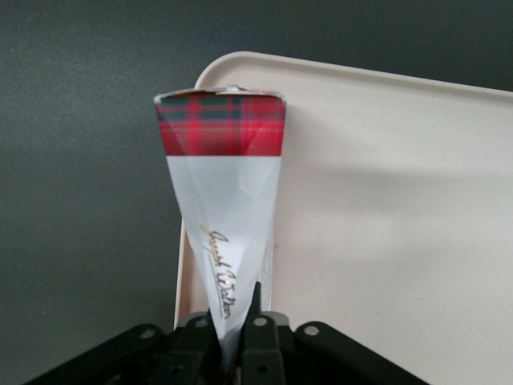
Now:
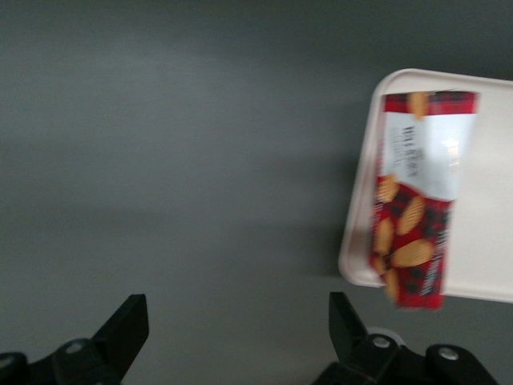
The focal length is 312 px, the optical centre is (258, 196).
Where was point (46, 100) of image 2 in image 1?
out of view
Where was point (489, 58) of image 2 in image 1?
[387, 39]
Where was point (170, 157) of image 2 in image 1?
out of view
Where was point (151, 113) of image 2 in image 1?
out of view
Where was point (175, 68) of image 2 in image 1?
out of view
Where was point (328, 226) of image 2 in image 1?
[158, 310]
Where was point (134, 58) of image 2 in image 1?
out of view
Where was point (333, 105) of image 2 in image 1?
[140, 111]
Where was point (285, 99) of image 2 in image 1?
[55, 100]
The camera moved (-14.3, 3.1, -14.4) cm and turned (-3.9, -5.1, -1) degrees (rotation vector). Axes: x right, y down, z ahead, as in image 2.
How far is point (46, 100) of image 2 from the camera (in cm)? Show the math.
Same point in image 1: out of view, so can't triangulate
Estimated depth ≈ 35.5 cm
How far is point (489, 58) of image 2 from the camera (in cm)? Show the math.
Same point in image 1: (387, 39)
Lens distortion: small
With the camera's turn undone = (387, 39) rotated by (3.9, 5.1, 1) degrees = (430, 6)
Disparity in x = 430 - 489 = -59 px
Pixels from centre = 430 - 258 = 172 px
Depth = (focal length · move right - pixels from centre · move ahead) / disparity = (312 · (-14.3) - 172 · (-14.4)) / (-59) = (-4461.6 - (-2476.8)) / (-59) = -1984.8 / (-59) = 33.6 cm
